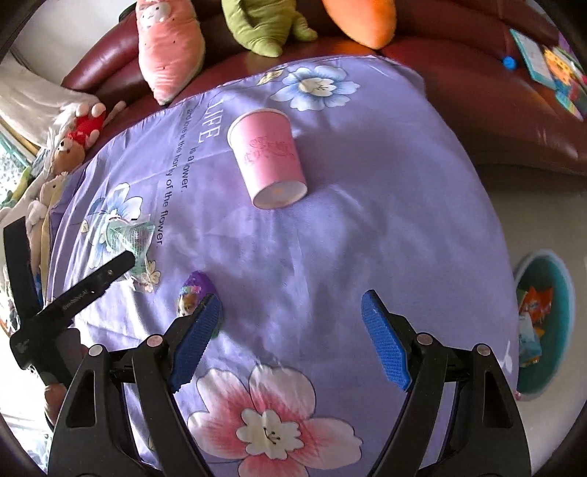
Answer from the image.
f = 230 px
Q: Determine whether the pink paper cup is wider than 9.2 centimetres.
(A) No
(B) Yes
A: A
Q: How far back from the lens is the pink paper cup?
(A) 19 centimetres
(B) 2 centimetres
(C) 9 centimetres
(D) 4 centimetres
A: A
